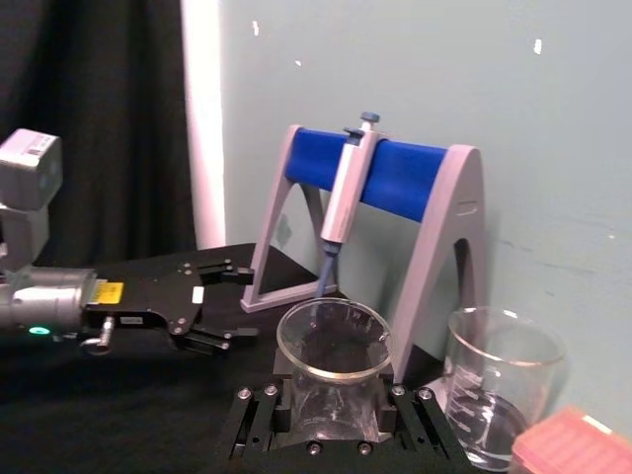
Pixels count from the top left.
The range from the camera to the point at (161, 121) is 0.943 m.
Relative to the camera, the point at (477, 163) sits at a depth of 0.326 m.
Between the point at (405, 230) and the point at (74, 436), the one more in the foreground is the point at (74, 436).
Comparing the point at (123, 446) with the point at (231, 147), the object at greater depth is the point at (231, 147).
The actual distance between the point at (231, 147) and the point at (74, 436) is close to 0.779 m.
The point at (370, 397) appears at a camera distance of 0.140 m.
